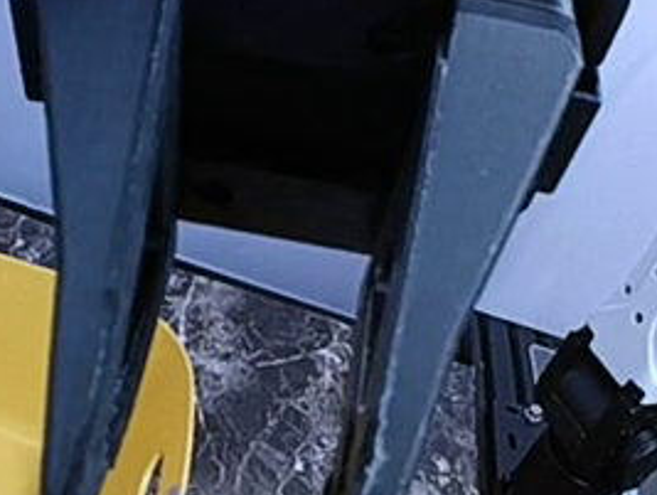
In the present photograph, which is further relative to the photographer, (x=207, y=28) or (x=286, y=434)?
(x=286, y=434)

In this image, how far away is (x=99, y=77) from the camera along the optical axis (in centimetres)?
10.5

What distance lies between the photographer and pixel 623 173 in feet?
2.219

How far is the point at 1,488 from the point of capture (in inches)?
16.84

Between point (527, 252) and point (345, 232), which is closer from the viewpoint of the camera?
point (345, 232)

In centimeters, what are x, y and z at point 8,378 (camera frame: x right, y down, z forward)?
(-17.6, 7.4, 44.3)

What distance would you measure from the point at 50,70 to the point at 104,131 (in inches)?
0.47

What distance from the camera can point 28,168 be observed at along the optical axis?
0.701m

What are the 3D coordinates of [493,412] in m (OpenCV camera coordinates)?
(0.129, 0.126, 0.637)

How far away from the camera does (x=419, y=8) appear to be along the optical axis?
118 millimetres

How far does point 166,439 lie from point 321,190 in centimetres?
26.7

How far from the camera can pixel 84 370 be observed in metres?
0.097

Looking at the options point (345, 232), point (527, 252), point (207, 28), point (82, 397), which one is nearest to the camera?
point (82, 397)

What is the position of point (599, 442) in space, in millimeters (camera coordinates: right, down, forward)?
(160, 112, 471)

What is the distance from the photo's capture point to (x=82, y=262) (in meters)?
0.099

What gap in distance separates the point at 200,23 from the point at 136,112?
0.026 meters

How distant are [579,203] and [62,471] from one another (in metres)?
0.650

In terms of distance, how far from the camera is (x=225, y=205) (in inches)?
6.22

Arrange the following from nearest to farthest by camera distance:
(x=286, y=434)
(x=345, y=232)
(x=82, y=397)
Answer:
(x=82, y=397) → (x=345, y=232) → (x=286, y=434)

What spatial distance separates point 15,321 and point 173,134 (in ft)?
1.094

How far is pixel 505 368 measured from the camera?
0.697 meters

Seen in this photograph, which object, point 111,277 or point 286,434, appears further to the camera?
point 286,434

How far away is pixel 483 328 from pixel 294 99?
610 mm
